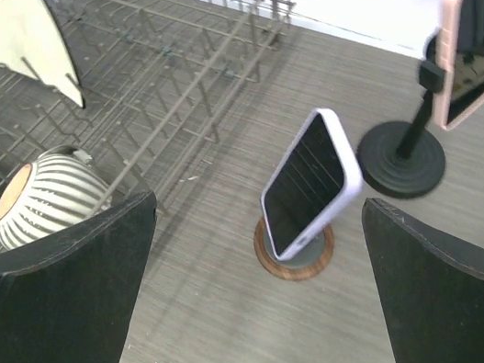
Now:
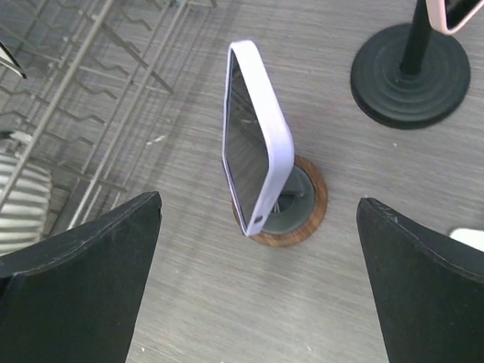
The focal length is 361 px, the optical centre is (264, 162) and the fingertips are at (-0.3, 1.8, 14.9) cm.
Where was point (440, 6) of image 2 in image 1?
[442, 110]
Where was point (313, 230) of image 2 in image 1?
[321, 269]
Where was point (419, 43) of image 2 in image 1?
[413, 135]
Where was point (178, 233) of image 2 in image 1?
[201, 260]
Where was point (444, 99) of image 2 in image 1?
[426, 180]
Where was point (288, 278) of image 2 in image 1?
[297, 308]
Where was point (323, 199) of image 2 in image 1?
[331, 244]
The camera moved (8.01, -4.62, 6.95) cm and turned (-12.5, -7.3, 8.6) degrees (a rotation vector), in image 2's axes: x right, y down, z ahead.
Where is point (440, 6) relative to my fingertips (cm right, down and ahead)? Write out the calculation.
Match in image 1: (442, 110)
Lens distortion: small
Without the rotation = (442, 110) rotated by (12.5, 7.3, -8.6) degrees = (501, -17)
Parallax in x = 501 − 440 = 61 px
Pixels from centre = 501 − 264 = 237 px
Depth = (focal length × move right − pixels from centre × move ahead) / parallax = (361 × 8.01 − 237 × 6.95) / 61 = (2891.61 − 1647.15) / 61 = 1244.46 / 61 = 20.4 cm
Right of the camera = (x − centre x) × depth / focal length = (440 − 264) × 20.4 / 361 = 9.9 cm
Down from the camera = (y − centre y) × depth / focal length = (6 − 162) × 20.4 / 361 = -8.8 cm
Offset = (right, down, depth) − fingertips = (9.9, -8.8, 20.4) − (-0.3, 1.8, 14.9) = (10.2, -10.6, 5.5) cm
Would closing now pinch that exact spot? no
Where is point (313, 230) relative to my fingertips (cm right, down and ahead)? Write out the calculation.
Match in image 1: (321, 269)
Lens distortion: small
Without the rotation = (321, 269) rotated by (12.5, 7.3, -8.6) degrees = (376, 176)
Parallax in x = 376 − 313 = 63 px
Pixels from centre = 376 − 264 = 112 px
Depth = (focal length × move right − pixels from centre × move ahead) / parallax = (361 × 8.01 − 112 × 6.95) / 63 = (2891.61 − 778.4) / 63 = 2113.21 / 63 = 33.5 cm
Right of the camera = (x − centre x) × depth / focal length = (313 − 264) × 33.5 / 361 = 4.5 cm
Down from the camera = (y − centre y) × depth / focal length = (230 − 162) × 33.5 / 361 = 6.3 cm
Offset = (right, down, depth) − fingertips = (4.5, 6.3, 33.5) − (-0.3, 1.8, 14.9) = (4.8, 4.5, 18.6) cm
Would closing now pinch that exact spot? no
